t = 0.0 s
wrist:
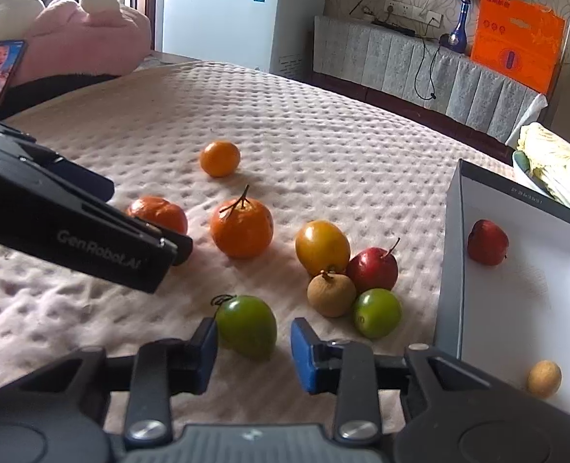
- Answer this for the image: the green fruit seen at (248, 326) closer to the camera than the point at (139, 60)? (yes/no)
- yes
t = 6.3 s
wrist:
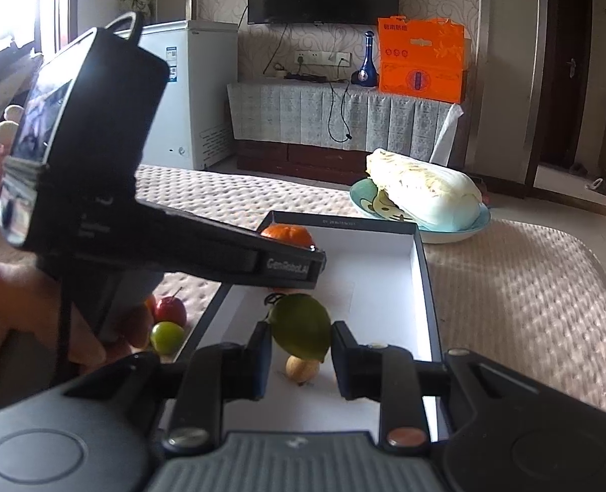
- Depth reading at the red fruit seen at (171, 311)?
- about 30.6 centimeters
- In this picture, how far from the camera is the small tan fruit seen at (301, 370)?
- about 25.7 centimeters
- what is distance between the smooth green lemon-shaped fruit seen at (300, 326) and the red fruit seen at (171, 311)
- about 20.1 centimeters
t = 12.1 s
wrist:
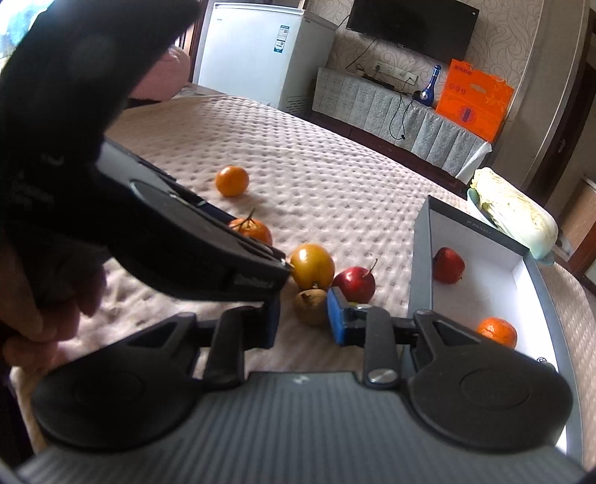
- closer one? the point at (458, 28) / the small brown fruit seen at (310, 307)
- the small brown fruit seen at (310, 307)
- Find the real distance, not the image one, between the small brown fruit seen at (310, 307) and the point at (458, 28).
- about 215.7 centimeters
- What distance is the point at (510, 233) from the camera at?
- about 35.2 centimeters
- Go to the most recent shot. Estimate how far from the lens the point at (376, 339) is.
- about 7.3 centimeters
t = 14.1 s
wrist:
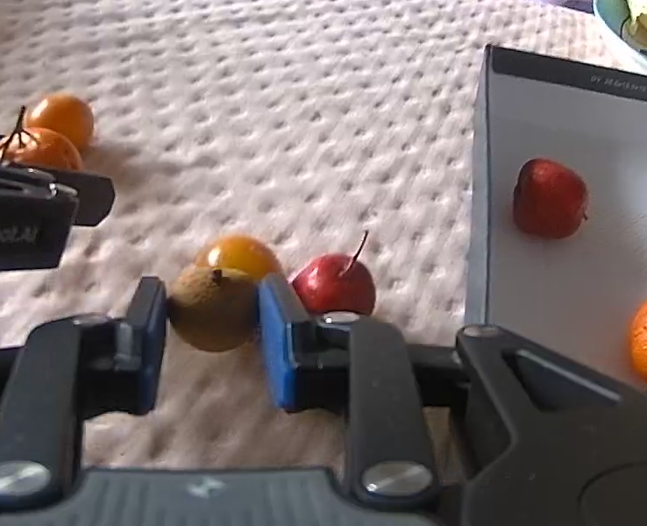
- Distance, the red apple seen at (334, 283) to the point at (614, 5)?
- about 37.1 centimeters
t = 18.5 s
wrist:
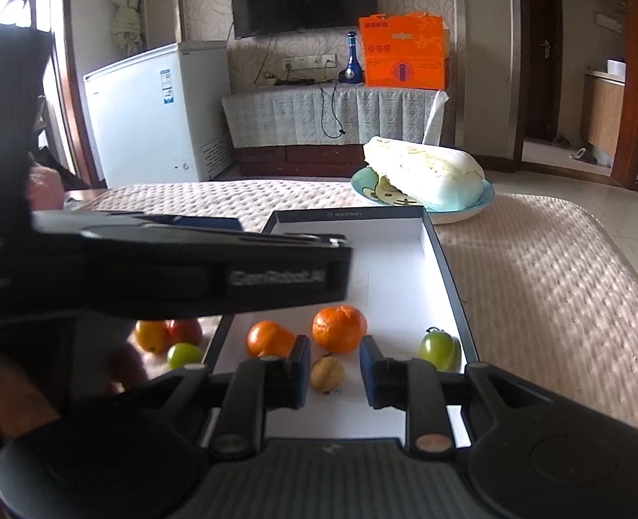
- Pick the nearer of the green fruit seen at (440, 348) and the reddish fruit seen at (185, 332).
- the green fruit
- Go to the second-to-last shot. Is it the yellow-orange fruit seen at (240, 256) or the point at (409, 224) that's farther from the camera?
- the point at (409, 224)
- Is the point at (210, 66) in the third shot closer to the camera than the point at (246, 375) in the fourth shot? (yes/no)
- no
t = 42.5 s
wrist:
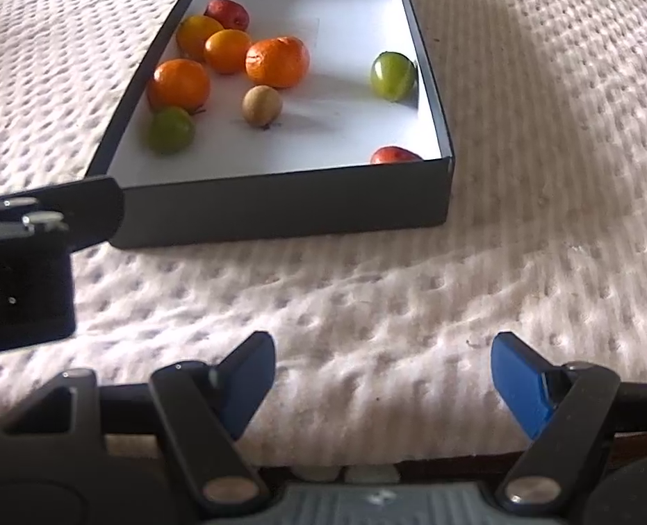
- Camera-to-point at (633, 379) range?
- about 16.6 centimeters
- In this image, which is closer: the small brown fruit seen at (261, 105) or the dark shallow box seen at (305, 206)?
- the dark shallow box
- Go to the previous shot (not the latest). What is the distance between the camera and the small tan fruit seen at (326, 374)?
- about 22.3 centimeters
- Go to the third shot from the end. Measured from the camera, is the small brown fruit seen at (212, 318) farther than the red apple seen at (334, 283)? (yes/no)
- no
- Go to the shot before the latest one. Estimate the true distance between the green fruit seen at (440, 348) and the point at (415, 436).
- about 18.4 centimeters
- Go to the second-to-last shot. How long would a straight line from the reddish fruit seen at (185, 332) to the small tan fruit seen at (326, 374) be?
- about 12.5 centimeters
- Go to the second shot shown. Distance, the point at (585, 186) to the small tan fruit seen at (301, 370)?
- about 305.9 centimeters
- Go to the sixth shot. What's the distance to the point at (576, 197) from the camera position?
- about 24.1 centimeters
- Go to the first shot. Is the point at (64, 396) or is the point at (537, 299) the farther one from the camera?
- the point at (537, 299)
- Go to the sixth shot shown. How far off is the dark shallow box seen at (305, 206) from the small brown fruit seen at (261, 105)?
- about 9.3 centimeters
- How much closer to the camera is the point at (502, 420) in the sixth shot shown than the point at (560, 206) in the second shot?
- 182.6 centimeters
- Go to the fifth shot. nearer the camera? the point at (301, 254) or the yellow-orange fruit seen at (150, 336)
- the point at (301, 254)
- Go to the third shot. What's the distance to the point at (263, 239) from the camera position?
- about 19.6 centimeters
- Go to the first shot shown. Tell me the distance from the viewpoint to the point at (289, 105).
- about 47.9 centimeters
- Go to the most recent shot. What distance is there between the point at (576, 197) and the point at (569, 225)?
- about 2.2 centimeters
